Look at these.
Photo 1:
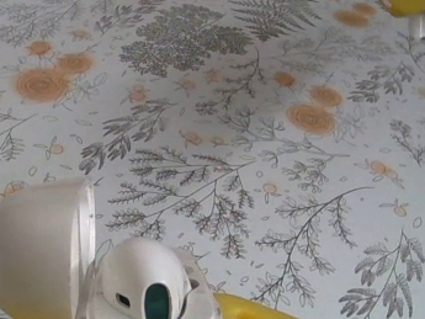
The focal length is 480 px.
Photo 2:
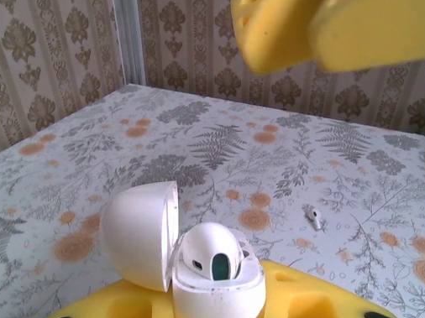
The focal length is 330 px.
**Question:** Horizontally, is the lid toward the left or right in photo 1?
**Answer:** left

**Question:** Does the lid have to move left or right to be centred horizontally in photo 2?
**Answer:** right

